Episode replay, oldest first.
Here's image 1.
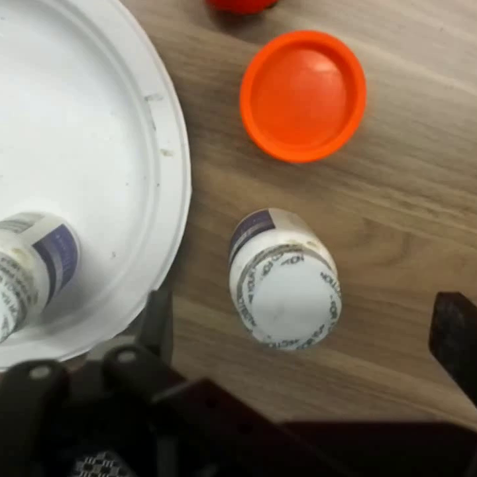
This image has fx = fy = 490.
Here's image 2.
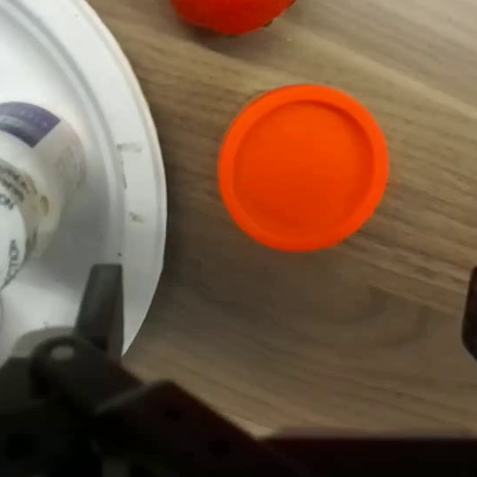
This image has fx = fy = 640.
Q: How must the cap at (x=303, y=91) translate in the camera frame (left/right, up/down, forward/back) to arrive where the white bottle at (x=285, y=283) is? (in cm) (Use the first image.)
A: 1.0 centimetres left, 7.8 centimetres down and 1.5 centimetres back
